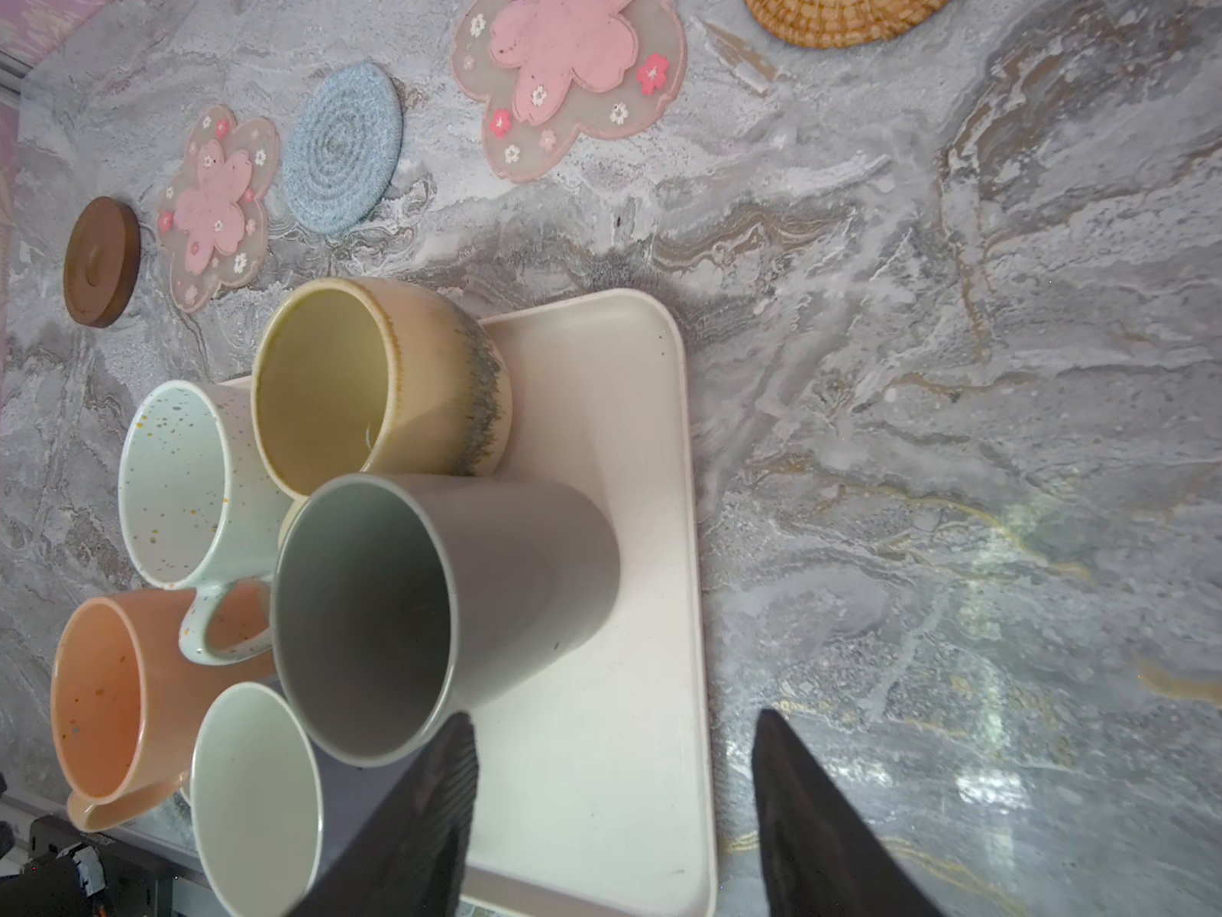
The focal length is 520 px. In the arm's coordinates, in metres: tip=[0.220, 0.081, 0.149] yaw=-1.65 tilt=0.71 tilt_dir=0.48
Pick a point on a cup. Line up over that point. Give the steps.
Cup: pixel (470, 568)
Going straight down, the gripper lands at: (740, 610)
Offset right in the picture ≈ -0.057 m
Offset up in the picture ≈ 0.024 m
Picture right, in the arm's axes = (cos(yaw), sin(yaw)) = (cos(-1.65), sin(-1.65)) = (-0.079, -0.997)
Picture up, in the arm's axes = (-sin(yaw), cos(yaw)) = (0.997, -0.079)
Move = offset right · picture right + offset up · picture up = -0.057 · (-0.079, -0.997) + 0.024 · (0.997, -0.079) = (0.028, 0.055) m
New position = tip + move = (0.220, 0.081) + (0.028, 0.055) = (0.248, 0.136) m
Length of the move = √(0.028² + 0.055²) = 0.062 m
Already lined up (within 0.02 m)? 0.062 ≥ 0.02, so no
